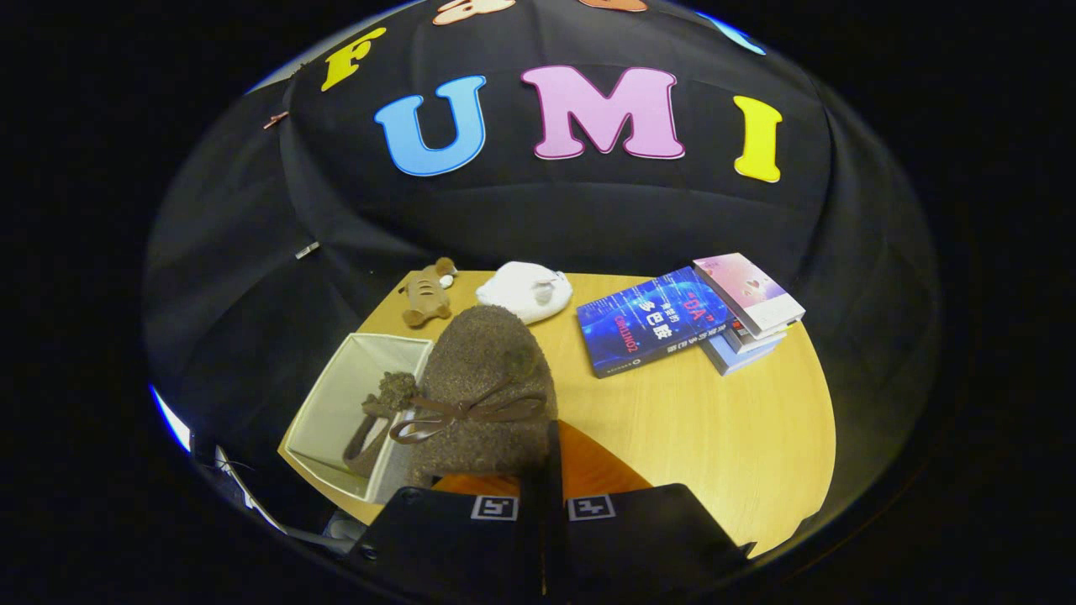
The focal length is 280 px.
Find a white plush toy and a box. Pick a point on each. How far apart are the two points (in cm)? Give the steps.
White plush toy: pixel (525, 290), depth ≈ 52.7 cm
Box: pixel (336, 403), depth ≈ 33.6 cm
Difference in the image plane ≈ 38.0 cm
Depth difference = 52.7 − 33.6 = 19.1 cm
Distance = √(difference in the image plane² + depth difference²) = √(38.0² + 19.1²) = 42.5 cm
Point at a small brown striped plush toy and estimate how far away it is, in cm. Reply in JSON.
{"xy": [427, 292], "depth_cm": 64.6}
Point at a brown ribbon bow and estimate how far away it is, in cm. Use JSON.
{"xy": [458, 413], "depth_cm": 12.4}
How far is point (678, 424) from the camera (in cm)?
36.5
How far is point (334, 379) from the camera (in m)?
0.343
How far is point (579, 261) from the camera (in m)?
0.779
